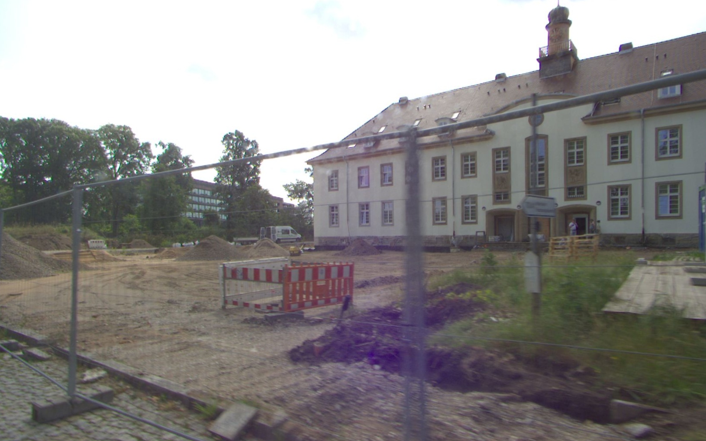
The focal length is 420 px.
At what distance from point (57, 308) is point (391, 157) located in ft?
115

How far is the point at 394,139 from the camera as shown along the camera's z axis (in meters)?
2.08

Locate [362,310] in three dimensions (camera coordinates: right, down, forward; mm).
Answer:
(201, 1767, 8626)

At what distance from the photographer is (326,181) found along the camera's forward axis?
48922mm

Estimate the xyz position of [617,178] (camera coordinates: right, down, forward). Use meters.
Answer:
(19.58, -2.95, 31.12)

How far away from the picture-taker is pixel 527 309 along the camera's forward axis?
6086 millimetres

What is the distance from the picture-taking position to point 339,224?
47616 millimetres

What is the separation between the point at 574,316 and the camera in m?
4.82

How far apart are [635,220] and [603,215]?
2097 mm

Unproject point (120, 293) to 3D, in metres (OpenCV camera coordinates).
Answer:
(-7.68, 2.32, 14.20)

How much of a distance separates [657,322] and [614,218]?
3127cm

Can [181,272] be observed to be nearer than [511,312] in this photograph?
No

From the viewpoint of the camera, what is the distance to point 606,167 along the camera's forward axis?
31.6 metres

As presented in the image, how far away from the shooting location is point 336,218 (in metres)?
48.2

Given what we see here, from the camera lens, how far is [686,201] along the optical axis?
28563mm

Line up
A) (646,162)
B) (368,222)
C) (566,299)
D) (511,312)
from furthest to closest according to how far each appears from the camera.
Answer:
(368,222)
(646,162)
(511,312)
(566,299)

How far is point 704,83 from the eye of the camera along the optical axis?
53.9 inches

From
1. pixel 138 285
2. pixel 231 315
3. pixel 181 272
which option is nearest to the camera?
pixel 231 315

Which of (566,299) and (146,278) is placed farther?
(146,278)

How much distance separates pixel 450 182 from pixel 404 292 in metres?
29.6

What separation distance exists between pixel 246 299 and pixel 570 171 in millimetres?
30432

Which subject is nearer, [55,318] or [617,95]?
[617,95]

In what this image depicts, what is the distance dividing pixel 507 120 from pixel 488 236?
36.9 meters
